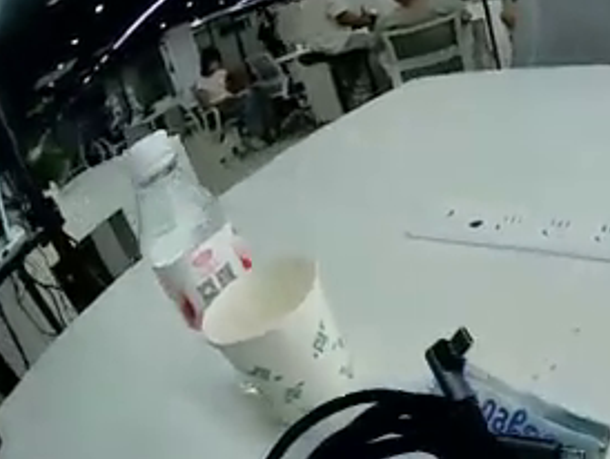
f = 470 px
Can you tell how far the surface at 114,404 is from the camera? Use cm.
39.9 centimeters.
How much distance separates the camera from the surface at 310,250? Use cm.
The surface at 310,250 sits about 47.1 centimeters away.
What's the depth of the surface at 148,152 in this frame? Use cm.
The depth is 26.7 centimeters.
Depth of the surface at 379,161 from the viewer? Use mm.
That's 619 millimeters.
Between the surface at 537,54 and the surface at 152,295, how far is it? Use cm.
It comes to 91.0 centimeters.
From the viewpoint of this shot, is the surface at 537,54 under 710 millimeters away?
No
